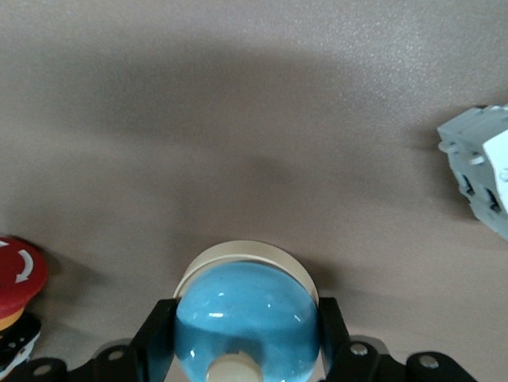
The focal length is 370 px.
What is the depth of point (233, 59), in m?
0.133
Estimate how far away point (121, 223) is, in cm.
15.3
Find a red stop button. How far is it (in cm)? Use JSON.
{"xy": [7, 269], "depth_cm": 14.2}
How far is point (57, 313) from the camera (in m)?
0.167
